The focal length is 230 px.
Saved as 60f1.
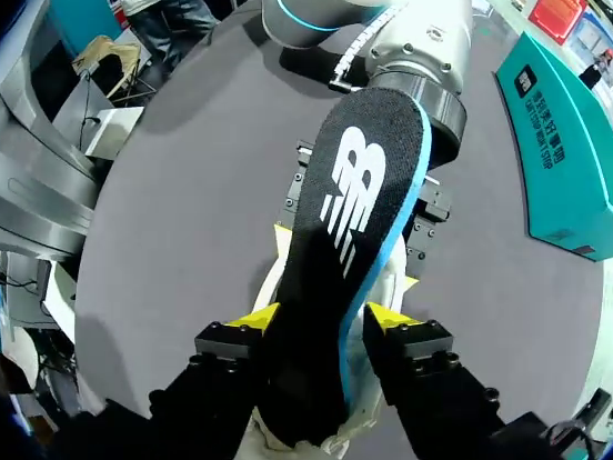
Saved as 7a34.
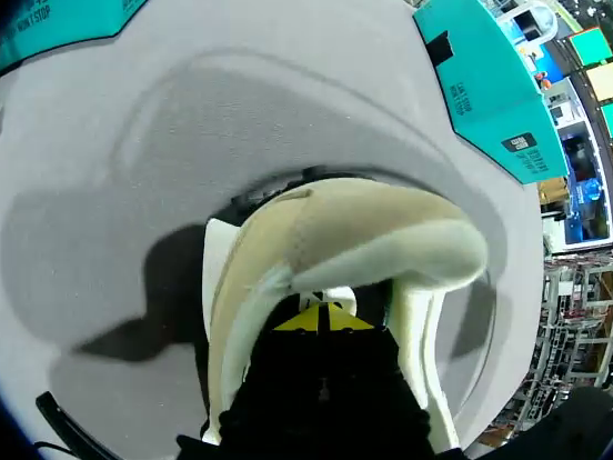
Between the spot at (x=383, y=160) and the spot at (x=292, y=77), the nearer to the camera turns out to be the spot at (x=292, y=77).
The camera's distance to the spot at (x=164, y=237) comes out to 121 mm.
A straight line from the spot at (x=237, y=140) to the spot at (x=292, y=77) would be 77 mm long.
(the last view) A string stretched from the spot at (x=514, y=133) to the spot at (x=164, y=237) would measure 404 mm.
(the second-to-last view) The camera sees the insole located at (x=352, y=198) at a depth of 96 mm.
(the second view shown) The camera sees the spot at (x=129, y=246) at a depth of 111 mm.
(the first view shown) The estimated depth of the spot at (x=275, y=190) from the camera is 243 mm.
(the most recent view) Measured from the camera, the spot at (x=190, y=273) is 125 mm away.
